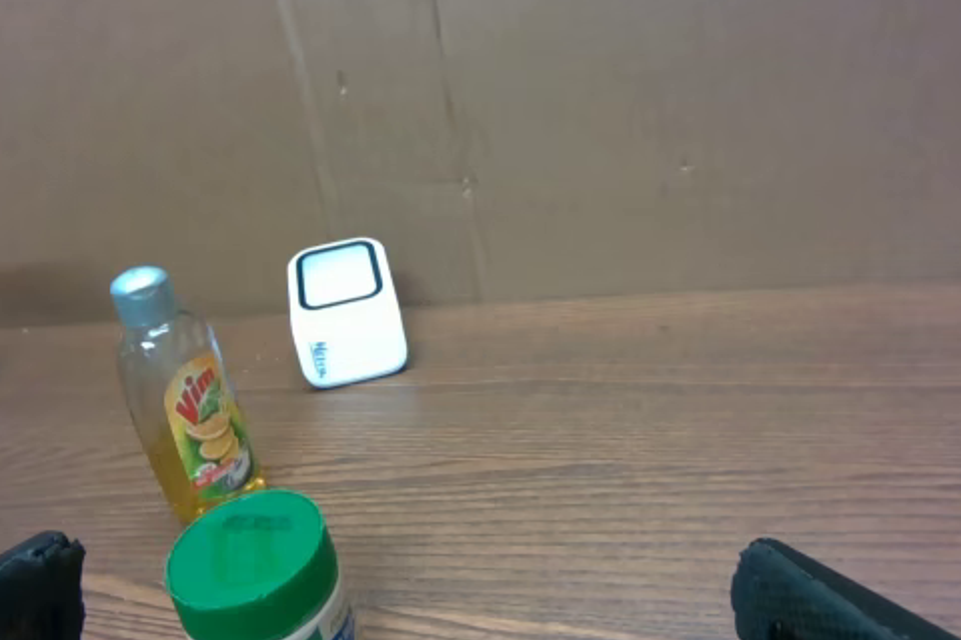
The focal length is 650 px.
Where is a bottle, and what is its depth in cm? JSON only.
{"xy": [183, 407], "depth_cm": 36.9}
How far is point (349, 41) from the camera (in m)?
0.577
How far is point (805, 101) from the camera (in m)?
0.496
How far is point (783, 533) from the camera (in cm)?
32.4
